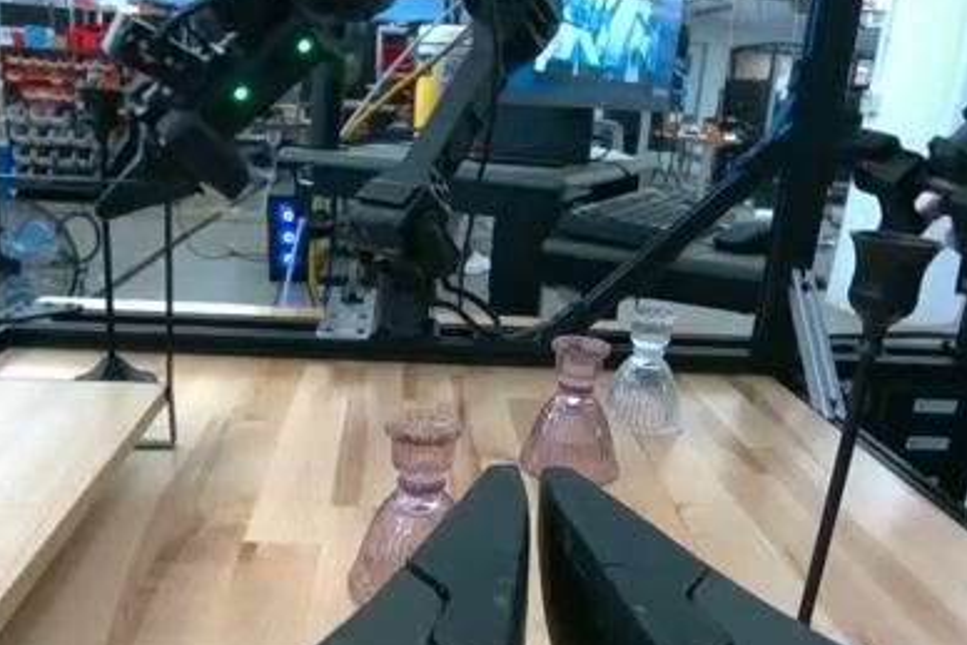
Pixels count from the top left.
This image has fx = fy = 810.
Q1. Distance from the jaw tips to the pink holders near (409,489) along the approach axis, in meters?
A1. 0.254

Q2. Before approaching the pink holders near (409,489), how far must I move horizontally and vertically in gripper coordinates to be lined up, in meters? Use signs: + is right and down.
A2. [-0.036, 0.139]

